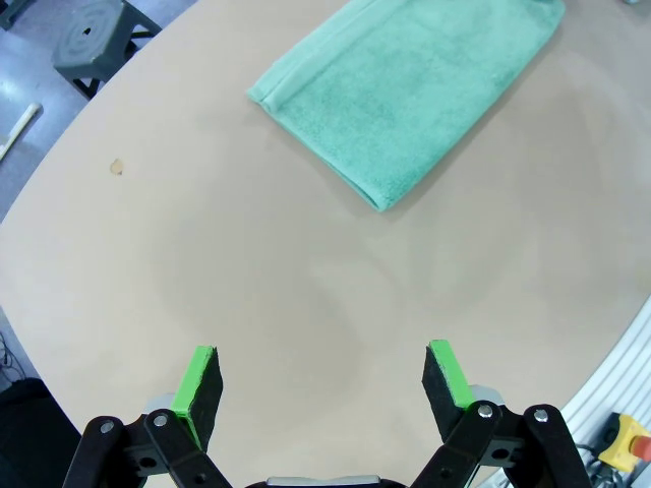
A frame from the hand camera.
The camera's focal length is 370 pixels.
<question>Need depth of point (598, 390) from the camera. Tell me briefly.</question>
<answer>Approximately 16.8 inches.</answer>
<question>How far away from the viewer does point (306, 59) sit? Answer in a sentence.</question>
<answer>I'd estimate 12.9 inches.</answer>
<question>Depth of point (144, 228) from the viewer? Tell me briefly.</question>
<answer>13.0 inches, roughly.</answer>
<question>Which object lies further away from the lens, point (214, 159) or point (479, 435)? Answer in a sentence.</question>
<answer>Point (214, 159), it's more distant.</answer>
